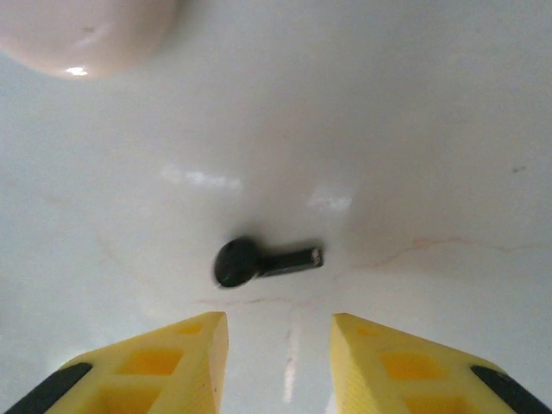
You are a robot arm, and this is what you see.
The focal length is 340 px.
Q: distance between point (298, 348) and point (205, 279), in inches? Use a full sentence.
The estimated distance from point (205, 279) to point (298, 348) is 1.8 inches.

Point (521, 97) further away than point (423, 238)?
no

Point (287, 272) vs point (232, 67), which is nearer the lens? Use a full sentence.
In this photo, of point (287, 272) and point (232, 67), the one closer to the camera is point (232, 67).

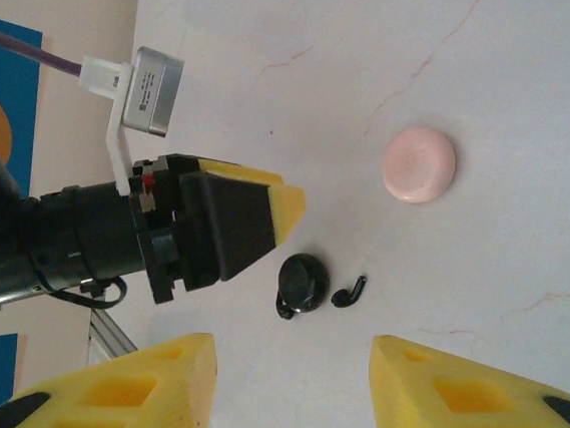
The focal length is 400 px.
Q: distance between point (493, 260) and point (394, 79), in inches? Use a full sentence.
The estimated distance from point (394, 79) to point (493, 260) is 5.7 inches.

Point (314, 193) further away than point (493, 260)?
yes

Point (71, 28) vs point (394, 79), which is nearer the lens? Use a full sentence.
In this photo, of point (71, 28) and point (394, 79), the one closer to the camera is point (394, 79).

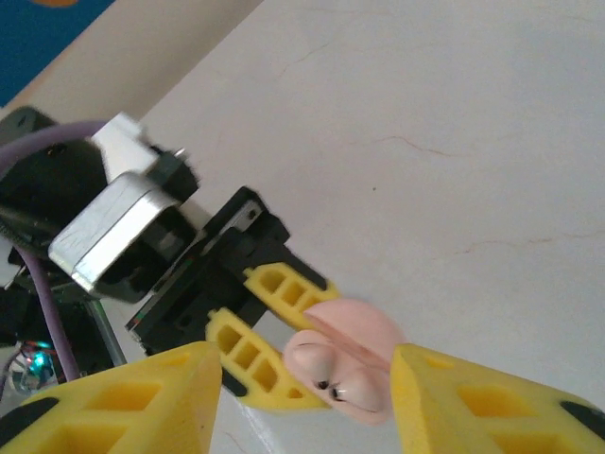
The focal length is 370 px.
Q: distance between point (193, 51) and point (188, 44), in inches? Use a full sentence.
The estimated distance from point (188, 44) to point (193, 51) is 0.6 inches.

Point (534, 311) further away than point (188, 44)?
no

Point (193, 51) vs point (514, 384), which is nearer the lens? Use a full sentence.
In this photo, of point (193, 51) and point (514, 384), the one closer to the camera is point (514, 384).

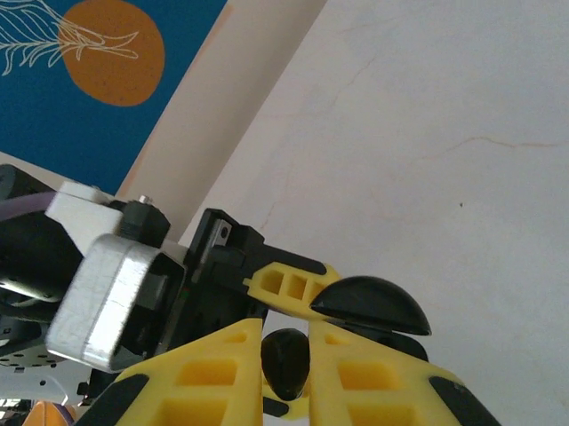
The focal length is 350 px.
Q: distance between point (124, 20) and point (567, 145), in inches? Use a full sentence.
The estimated distance from point (567, 145) to point (124, 20) is 23.8 inches.

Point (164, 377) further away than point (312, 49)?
no

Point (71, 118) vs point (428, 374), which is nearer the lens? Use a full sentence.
In this photo, of point (71, 118) and point (428, 374), the one closer to the camera is point (428, 374).

